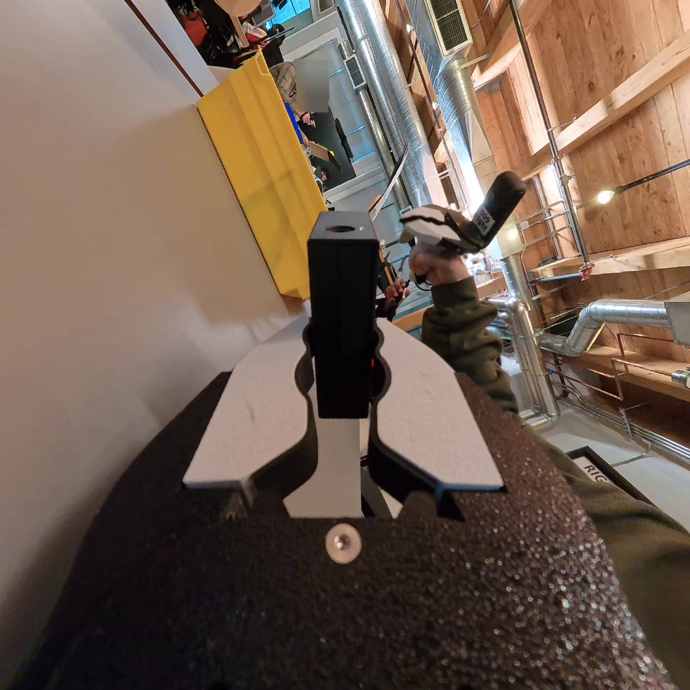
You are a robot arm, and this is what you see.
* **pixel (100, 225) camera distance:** 13 cm
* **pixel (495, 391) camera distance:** 49 cm
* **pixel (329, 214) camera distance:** 12 cm
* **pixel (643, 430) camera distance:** 279 cm
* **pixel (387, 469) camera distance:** 7 cm
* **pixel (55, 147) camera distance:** 13 cm
